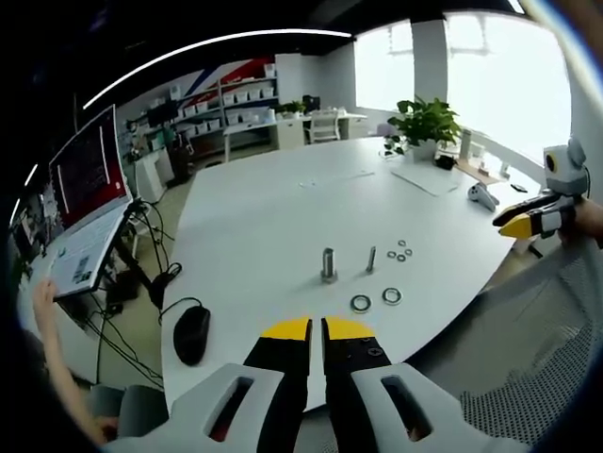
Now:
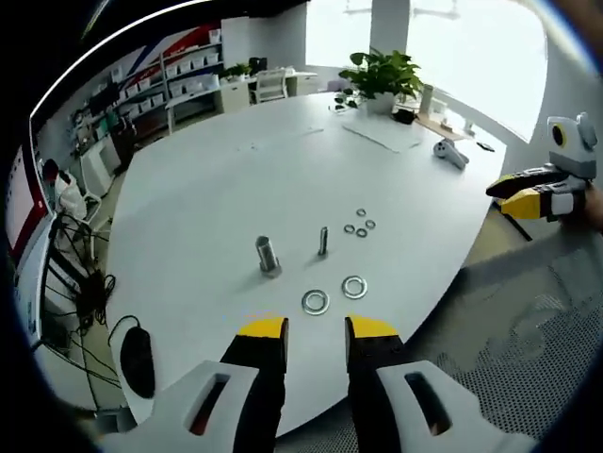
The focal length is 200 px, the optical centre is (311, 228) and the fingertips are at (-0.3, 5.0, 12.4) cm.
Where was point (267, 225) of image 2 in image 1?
[326, 245]
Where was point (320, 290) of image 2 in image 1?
[365, 296]
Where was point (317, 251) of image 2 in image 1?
[365, 267]
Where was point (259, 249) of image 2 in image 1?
[325, 257]
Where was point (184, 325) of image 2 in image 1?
[245, 310]
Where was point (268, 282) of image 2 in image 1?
[325, 286]
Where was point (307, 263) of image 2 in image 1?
[357, 275]
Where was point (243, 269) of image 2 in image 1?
[305, 275]
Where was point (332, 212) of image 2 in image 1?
[377, 240]
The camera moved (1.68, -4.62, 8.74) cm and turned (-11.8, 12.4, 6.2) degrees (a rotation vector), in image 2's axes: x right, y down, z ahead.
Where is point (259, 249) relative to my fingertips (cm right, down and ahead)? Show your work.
Match in image 1: (325, 257)
Lens distortion: small
Corrected for the turn = (325, 257) rotated by (11.8, -12.4, -6.2) degrees = (282, 216)
Shift in y = 216 - 249 = -33 px
Pixels from centre = 216 - 228 = -12 px
Depth = (focal length * move down - pixels from centre * move ahead) / shift = (200 * (-4.62) - (-12) * 8.74) / (-33) = (-924 - (-104.88)) / (-33) = -819.12 / (-33) = 24.8 cm
Right of the camera ≈ -6.7 cm
Down from the camera ≈ 2.7 cm
From the fingertips = (right, down, depth) - fingertips = (-6.7, 2.7, 24.8) - (-0.3, 5.0, 12.4) = (-6.4, -2.3, 12.4) cm
Would closing now pinch that exact spot? no
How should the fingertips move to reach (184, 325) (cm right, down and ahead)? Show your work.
Match in image 1: (245, 310)
Lens distortion: too large to triangulate
Estimated depth ≈ 22.2 cm
Right of the camera ≈ -18.7 cm
Down from the camera ≈ 14.2 cm
From the fingertips = (right, down, depth) - fingertips = (-18.7, 14.2, 22.2) - (-0.3, 5.0, 12.4) = (-18.4, 9.2, 9.8) cm
Would closing now pinch that exact spot? no
